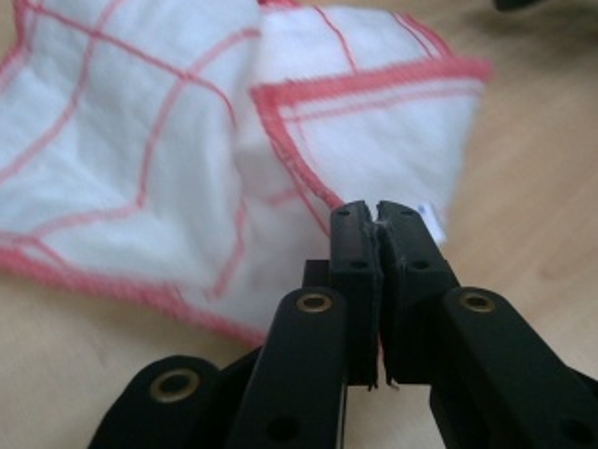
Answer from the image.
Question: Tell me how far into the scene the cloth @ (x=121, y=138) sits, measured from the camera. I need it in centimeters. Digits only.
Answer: 15.5

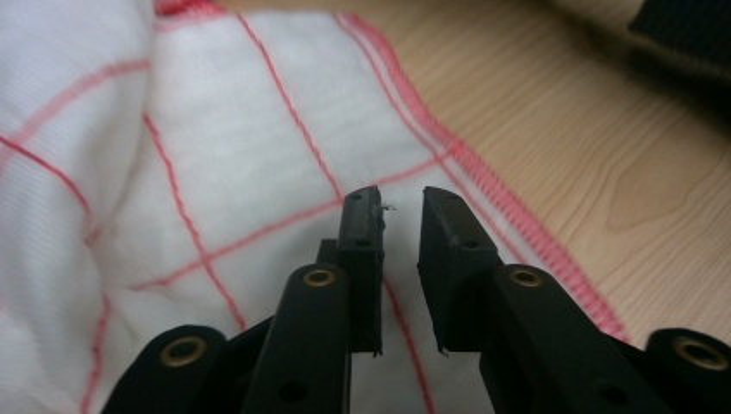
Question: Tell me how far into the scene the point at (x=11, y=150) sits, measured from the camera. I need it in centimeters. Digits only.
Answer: 9.3

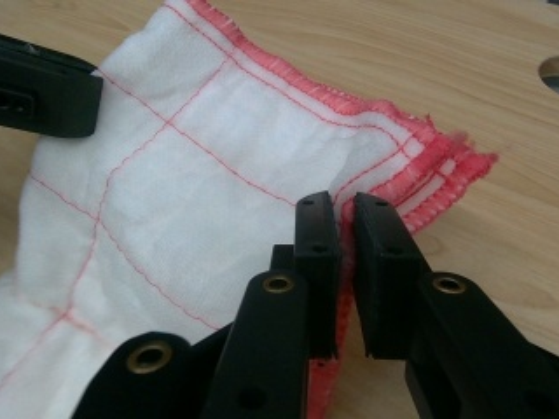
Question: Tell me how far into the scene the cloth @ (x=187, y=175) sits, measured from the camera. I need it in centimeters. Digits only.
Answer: 13.0

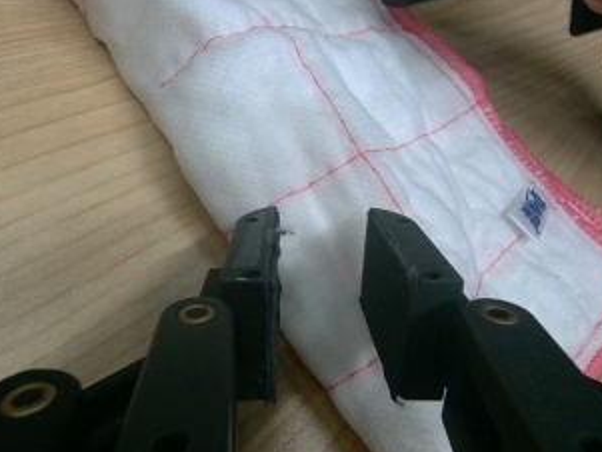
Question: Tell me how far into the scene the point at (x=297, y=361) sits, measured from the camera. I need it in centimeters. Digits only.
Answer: 9.5

